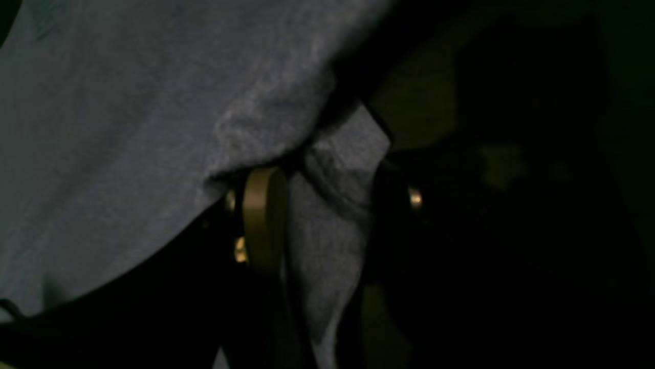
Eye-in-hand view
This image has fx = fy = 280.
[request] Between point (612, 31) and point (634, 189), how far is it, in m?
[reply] ~0.060 m
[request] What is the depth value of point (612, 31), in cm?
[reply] Close to 10.3 cm.
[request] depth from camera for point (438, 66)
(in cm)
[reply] The camera is 12.6 cm from point (438, 66).
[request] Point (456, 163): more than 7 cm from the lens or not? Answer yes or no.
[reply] Yes
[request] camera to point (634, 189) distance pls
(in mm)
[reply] Approximately 100 mm.
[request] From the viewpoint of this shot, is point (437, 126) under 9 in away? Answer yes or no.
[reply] Yes
